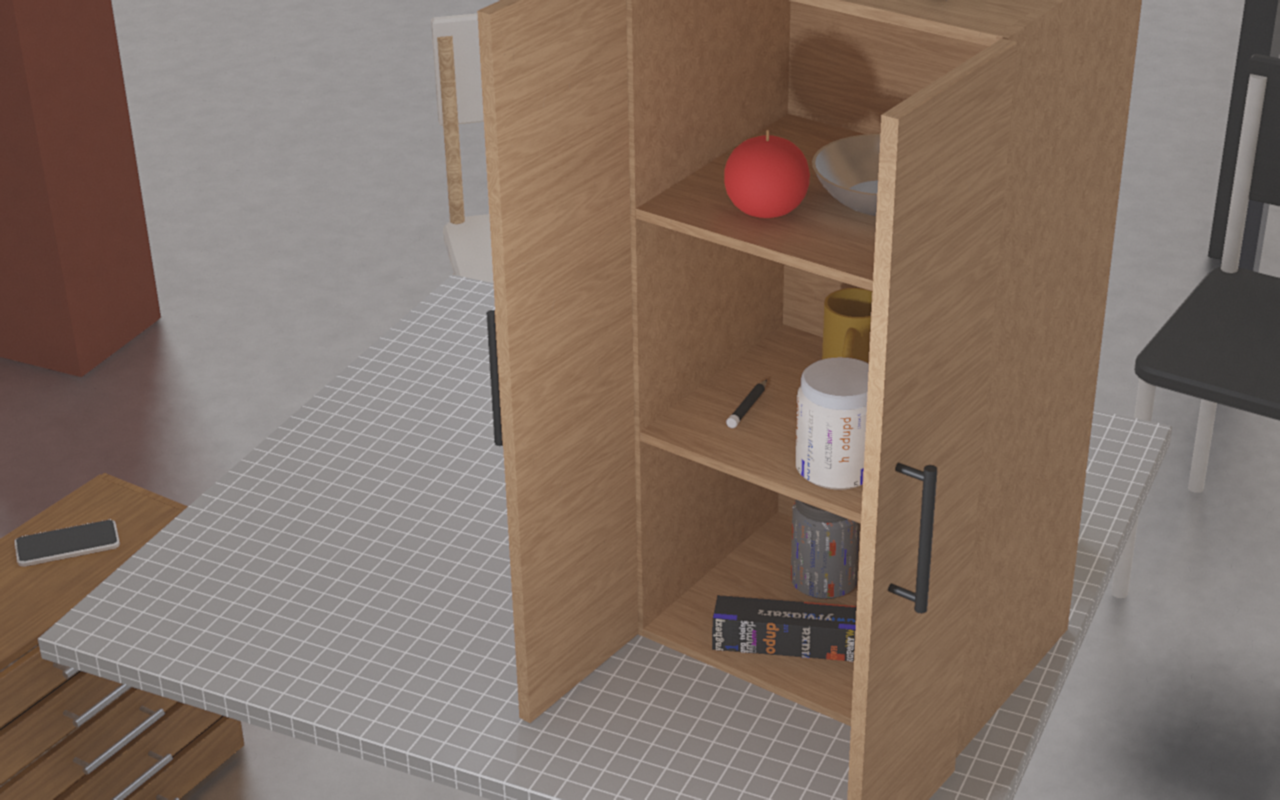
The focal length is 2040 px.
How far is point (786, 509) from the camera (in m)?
2.32
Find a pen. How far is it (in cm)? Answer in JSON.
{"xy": [746, 404], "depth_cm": 204.5}
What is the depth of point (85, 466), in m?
3.92
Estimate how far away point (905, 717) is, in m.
1.82
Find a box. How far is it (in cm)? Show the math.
Position in the image: (784, 628)
Edges: (781, 655), (786, 601)
Apparent size = √((786 - 781)² + (655 - 601)²) = 54 px
True size ≈ 5.5 cm
Depth = focal length · true size / apparent size = 2040 · 5.5 / 54 = 207.8 cm
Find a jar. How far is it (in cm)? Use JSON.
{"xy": [823, 552], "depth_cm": 215.1}
